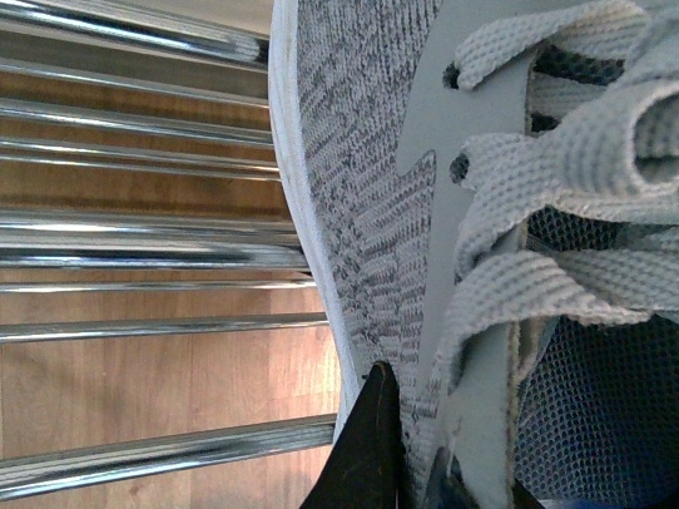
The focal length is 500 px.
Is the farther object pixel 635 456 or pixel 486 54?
pixel 635 456

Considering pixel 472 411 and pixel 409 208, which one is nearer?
pixel 472 411

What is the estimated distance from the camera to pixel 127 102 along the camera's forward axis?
0.52m

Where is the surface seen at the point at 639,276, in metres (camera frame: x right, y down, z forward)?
(0.040, 0.003, 0.066)

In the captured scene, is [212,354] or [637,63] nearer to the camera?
[637,63]

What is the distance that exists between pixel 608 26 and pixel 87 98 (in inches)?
21.26

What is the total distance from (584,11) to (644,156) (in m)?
0.02

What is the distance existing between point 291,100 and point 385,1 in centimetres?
3.9

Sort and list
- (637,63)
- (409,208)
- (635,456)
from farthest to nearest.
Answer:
(635,456) → (409,208) → (637,63)

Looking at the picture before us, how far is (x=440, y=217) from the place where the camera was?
0.08 metres

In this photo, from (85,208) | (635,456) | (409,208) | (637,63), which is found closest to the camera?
(637,63)

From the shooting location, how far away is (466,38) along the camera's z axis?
0.08 metres

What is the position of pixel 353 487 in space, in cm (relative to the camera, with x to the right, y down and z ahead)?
(0.2, 3.0, 6.4)

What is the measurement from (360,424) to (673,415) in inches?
3.30

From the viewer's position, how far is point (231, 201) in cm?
60.7

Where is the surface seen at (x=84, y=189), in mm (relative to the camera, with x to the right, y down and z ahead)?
(-274, -69, 541)

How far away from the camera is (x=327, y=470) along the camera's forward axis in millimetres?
67

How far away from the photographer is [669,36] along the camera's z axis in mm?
61

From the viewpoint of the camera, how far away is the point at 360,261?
0.10 meters

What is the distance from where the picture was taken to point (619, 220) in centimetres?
6.7

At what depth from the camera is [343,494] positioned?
2.48 inches

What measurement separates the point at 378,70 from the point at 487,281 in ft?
0.17
